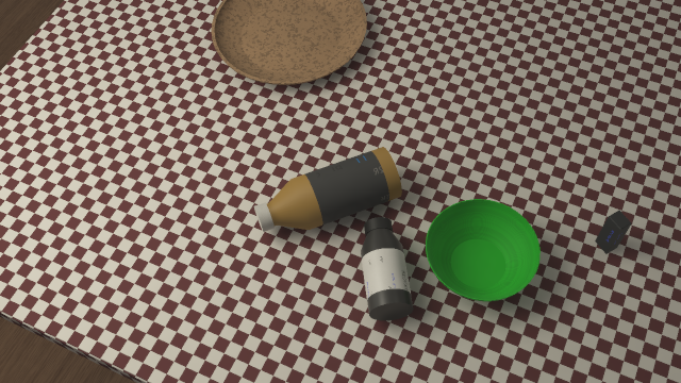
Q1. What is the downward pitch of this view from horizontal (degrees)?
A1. 58

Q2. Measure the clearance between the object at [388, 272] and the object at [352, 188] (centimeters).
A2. 1.9

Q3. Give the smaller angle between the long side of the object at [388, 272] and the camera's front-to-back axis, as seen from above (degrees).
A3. 3

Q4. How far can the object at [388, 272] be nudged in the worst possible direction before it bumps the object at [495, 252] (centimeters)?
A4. 2.4

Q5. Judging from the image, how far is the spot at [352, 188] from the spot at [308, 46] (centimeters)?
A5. 26.5

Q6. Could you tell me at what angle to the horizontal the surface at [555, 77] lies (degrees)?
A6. 0

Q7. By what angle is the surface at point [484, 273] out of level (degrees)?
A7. 0

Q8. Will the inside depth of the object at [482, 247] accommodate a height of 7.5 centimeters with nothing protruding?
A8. no

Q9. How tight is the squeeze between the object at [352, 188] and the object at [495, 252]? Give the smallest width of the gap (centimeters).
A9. 5.1

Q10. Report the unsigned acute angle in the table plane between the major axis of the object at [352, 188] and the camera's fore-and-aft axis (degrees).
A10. 72

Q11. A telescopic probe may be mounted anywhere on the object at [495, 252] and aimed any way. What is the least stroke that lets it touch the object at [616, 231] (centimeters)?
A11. 7.3

